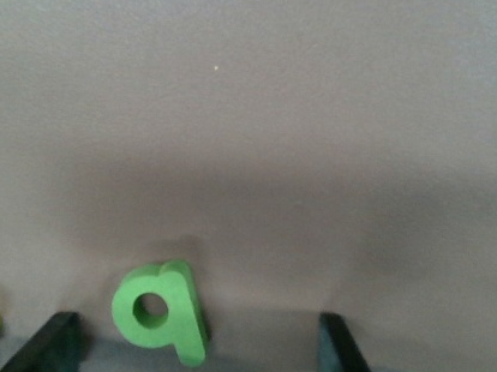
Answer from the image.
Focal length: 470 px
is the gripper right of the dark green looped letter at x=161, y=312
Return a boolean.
True
